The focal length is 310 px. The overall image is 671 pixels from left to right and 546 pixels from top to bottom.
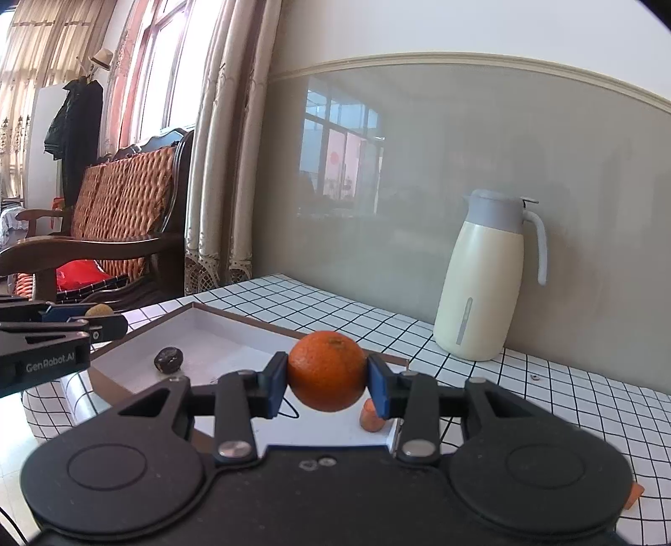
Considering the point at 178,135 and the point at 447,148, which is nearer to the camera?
the point at 447,148

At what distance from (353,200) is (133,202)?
83.9 cm

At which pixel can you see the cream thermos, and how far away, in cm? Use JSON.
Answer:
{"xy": [482, 276], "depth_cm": 44.1}

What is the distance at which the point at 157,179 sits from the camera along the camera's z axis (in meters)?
0.883

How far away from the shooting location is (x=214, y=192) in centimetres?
74.1

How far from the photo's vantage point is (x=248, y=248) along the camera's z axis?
32.38 inches

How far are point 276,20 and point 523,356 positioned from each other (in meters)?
1.011

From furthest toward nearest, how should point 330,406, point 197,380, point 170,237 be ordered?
1. point 170,237
2. point 197,380
3. point 330,406

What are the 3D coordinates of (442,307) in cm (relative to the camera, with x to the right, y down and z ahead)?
(19.5, 3.5, 50.7)

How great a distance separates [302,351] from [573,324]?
0.575m

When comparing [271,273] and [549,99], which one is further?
[271,273]

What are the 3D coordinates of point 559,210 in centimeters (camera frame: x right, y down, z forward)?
(42.0, -13.7, 44.1)

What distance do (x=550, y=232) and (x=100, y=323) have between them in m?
0.641

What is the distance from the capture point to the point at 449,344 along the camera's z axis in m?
0.486

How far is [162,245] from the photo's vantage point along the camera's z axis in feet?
2.669

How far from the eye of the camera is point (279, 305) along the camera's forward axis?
2.029ft

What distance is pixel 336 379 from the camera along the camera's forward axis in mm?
124

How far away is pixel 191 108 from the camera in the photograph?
115.4cm
